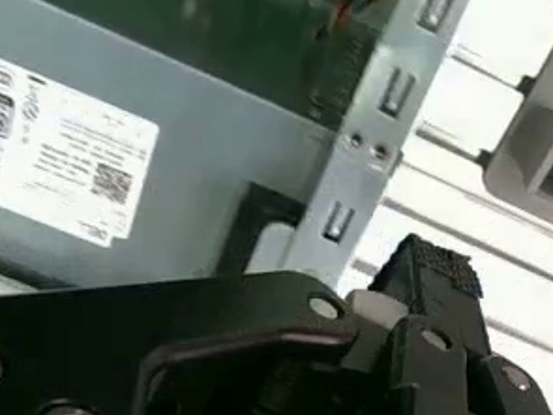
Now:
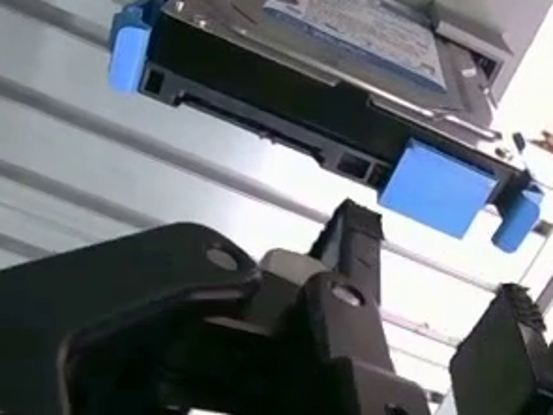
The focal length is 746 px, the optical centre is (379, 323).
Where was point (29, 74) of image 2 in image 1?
hidden
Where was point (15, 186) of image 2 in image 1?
hidden
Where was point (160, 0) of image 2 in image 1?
out of view
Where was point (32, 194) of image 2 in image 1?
hidden
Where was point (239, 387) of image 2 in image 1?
on the gripper
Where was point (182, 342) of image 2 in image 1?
on the gripper
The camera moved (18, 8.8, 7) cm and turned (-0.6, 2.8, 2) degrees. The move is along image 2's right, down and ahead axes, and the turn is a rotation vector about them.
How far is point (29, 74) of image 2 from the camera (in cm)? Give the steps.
Match in image 1: hidden, so can't triangulate
Depth by eye: about 33.3 cm
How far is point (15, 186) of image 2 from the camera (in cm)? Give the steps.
Match in image 1: hidden, so can't triangulate
Depth by eye: about 36.3 cm
